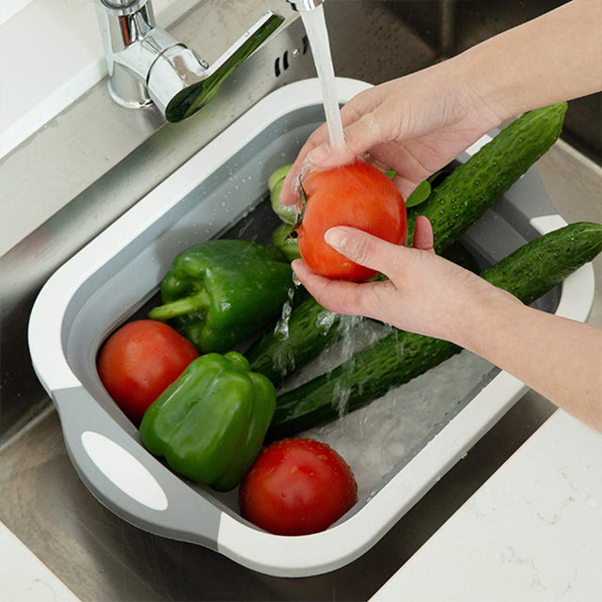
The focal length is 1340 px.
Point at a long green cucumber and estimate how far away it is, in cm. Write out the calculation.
Position in the image: (446, 229)
Endpoints: (257, 371), (564, 105)
Size in pixels = √((564 - 257)² + (371 - 105)²) = 406 px
True size ≈ 27.5 cm
Distance = focal length × true size / size in pixels = 1340 × 27.5 / 406 = 90.8 cm
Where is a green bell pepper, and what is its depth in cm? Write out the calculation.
Position in the image: (224, 292)
Endpoints: (149, 316), (290, 269)
Size in pixels = √((290 - 149)² + (316 - 269)²) = 149 px
True size ≈ 10.0 cm
Distance = focal length × true size / size in pixels = 1340 × 10.0 / 149 = 89.9 cm
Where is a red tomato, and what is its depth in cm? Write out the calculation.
Position in the image: (348, 209)
Endpoints: (310, 269), (380, 171)
Size in pixels = √((380 - 310)² + (269 - 171)²) = 120 px
True size ≈ 6.9 cm
Distance = focal length × true size / size in pixels = 1340 × 6.9 / 120 = 77.0 cm
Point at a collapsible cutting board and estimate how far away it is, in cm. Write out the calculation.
Position in the image: (137, 281)
Endpoints: (48, 389), (589, 267)
Size in pixels = √((589 - 48)² + (389 - 267)²) = 555 px
True size ≈ 35.6 cm
Distance = focal length × true size / size in pixels = 1340 × 35.6 / 555 = 86.0 cm
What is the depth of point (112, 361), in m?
0.887
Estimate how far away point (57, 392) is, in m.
0.822
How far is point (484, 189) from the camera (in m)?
0.899
